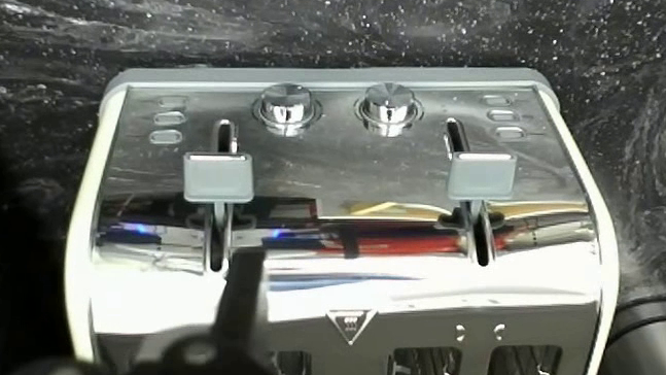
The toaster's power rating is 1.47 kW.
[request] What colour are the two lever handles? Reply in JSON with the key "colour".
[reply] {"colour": "grey"}
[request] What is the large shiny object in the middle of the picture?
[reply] A toaster
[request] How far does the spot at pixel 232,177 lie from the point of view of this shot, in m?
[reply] 0.337 m
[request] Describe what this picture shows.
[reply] A shiny metal toaster with two levers and two round knobs sits on a dark speckled surface, with a dark, blurry gripper part at the lower left.
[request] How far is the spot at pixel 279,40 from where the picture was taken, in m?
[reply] 0.444 m
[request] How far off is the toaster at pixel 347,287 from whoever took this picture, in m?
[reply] 0.333 m
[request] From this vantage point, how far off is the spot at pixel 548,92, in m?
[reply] 0.451 m
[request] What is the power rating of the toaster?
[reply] 1.47 kW
